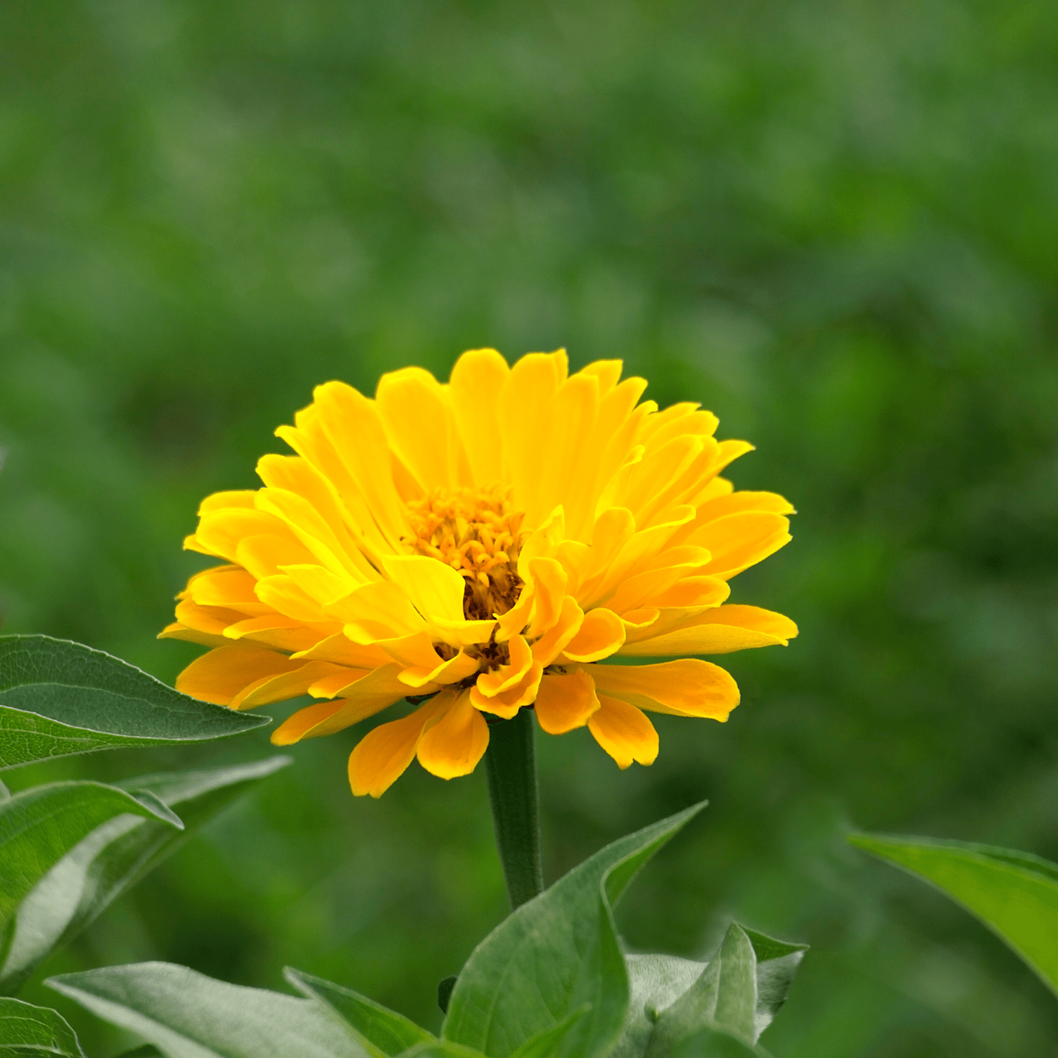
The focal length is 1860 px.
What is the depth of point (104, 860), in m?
0.23
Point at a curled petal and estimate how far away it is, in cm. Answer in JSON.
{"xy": [671, 687], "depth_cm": 24.0}
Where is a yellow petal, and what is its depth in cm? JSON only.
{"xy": [717, 633], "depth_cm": 23.6}
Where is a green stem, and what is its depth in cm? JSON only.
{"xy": [516, 804], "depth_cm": 24.0}
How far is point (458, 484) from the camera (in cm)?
29.6
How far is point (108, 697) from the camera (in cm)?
21.1
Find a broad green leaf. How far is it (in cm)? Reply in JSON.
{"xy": [772, 975], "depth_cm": 22.2}
